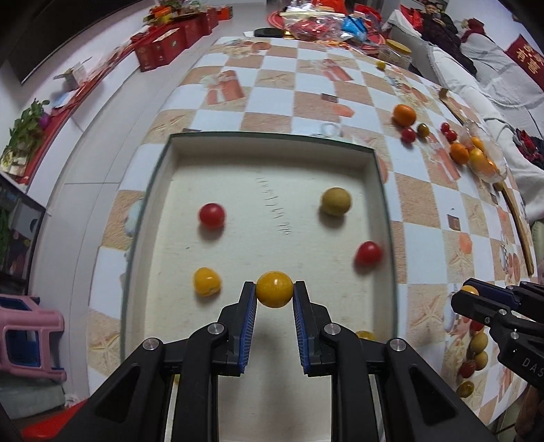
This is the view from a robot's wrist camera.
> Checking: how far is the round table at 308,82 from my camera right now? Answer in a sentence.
The camera is 29.2 cm from the round table at 308,82.
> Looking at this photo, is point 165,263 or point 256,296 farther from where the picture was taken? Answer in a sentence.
That's point 165,263.
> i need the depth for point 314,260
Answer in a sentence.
It's 17.7 cm away.
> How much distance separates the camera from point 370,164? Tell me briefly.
Roughly 20.0 cm.
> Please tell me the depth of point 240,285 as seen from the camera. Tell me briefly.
16.7 cm.
